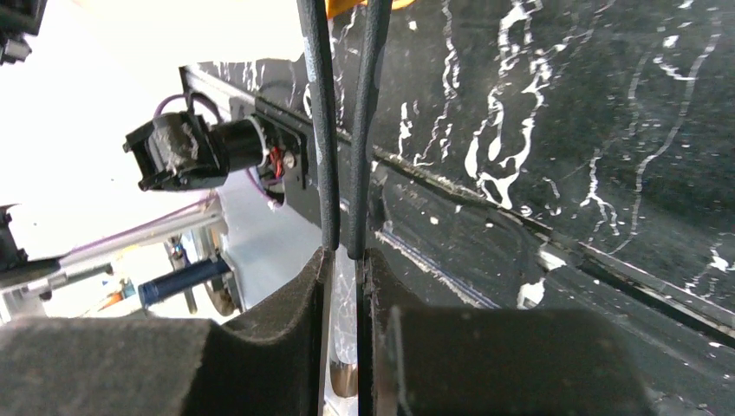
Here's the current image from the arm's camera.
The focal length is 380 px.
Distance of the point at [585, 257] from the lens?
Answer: 20.9 cm
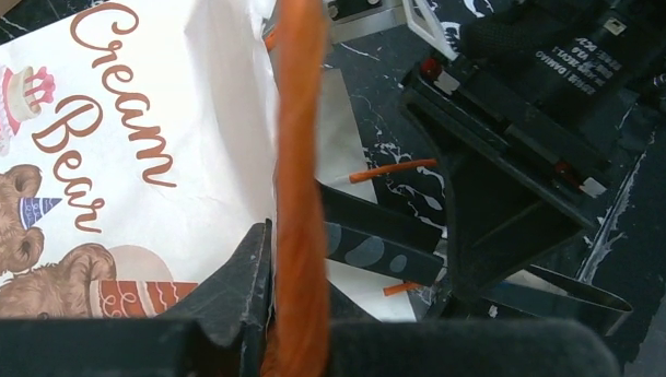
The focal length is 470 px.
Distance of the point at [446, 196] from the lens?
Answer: 23.7 cm
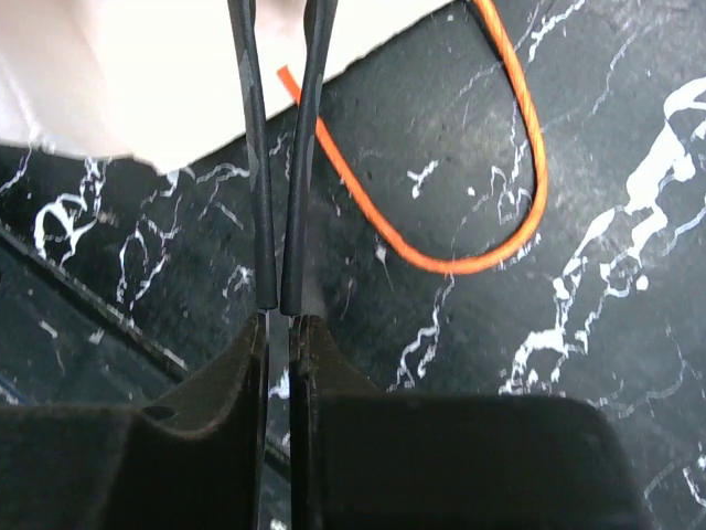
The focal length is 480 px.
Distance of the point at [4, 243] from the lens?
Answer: 22.6 cm
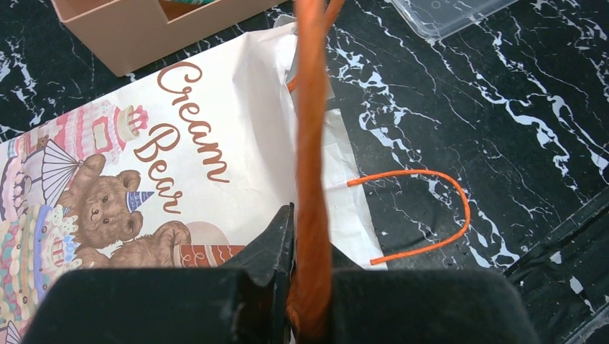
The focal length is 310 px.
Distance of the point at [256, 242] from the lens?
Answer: 9.8 cm
